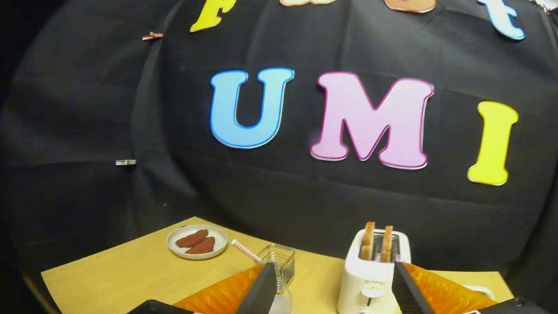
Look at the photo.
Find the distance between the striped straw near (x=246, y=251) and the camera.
Roughly 18.4 inches.

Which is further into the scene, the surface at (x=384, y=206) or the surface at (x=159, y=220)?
I'd go with the surface at (x=159, y=220).

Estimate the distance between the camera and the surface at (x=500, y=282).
About 12.8 inches.

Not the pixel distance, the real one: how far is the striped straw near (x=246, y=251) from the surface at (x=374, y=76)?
Somewhere around 24.6 inches.

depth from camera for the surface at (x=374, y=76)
Looks like 23.8 inches.

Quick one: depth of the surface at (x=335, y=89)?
25.7 inches or so.

